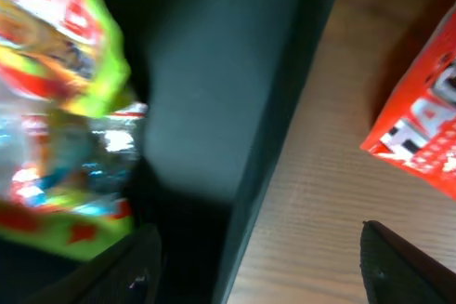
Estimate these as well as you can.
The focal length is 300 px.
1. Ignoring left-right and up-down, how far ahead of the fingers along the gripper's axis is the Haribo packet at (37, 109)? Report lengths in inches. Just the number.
2.3
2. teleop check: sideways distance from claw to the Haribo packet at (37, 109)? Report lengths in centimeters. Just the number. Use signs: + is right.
-10.3
